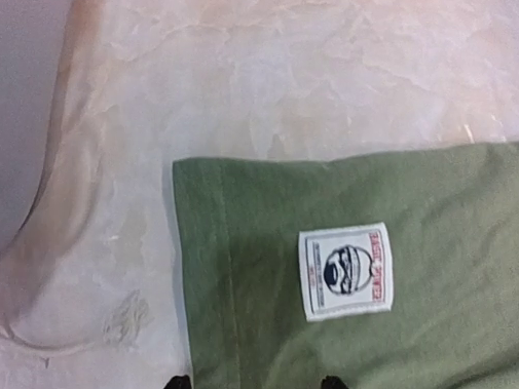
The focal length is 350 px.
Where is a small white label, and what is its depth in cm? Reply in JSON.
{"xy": [346, 280], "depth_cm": 15.1}
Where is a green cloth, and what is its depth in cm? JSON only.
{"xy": [470, 373], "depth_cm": 14.2}
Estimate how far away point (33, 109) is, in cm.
14.5
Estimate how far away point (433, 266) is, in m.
0.149
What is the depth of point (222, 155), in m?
0.161
